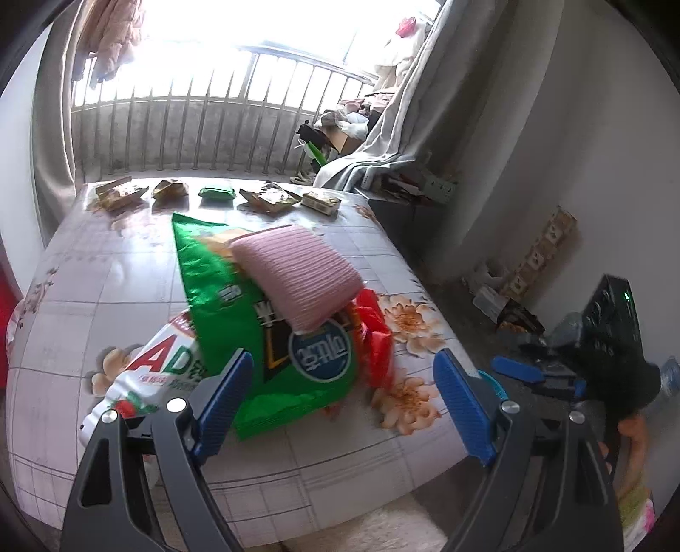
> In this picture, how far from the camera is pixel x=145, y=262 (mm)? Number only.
274
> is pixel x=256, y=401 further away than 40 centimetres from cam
no
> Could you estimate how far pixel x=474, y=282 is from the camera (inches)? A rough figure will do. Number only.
60
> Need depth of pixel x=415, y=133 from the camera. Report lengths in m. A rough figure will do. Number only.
0.99
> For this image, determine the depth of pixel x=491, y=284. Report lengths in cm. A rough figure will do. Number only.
146
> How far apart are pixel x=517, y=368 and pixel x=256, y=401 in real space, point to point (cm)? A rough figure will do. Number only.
25
